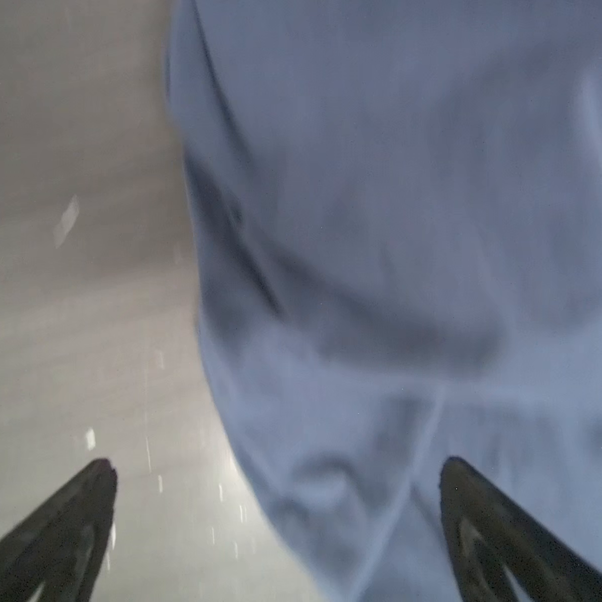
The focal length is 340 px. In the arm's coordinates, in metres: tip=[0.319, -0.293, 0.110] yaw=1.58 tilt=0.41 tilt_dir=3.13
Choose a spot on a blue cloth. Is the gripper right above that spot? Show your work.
Blue cloth: at (460, 172)
Going straight down, the gripper lands at: (266, 375)
Gap right in the picture ≈ 0.100 m
Gap up in the picture ≈ 0.103 m
Picture right, in the arm's axes = (cos(yaw), sin(yaw)) = (cos(1.58), sin(1.58)) = (-0.009, 1.000)
Picture up, in the arm's axes = (-sin(yaw), cos(yaw)) = (-1.000, -0.009)
Move = gap right * picture right + gap up * picture up = 0.100 * (-0.009, 1.000) + 0.103 * (-1.000, -0.009) = (-0.104, 0.099) m
Goal = tip + move = (0.319, -0.293) + (-0.104, 0.099) = (0.215, -0.194) m
Length of the move = sqrt((-0.104)^2 + 0.099^2) = 0.144 m
Lined up (within 0.02 m)? 0.144 >= 0.02, so no
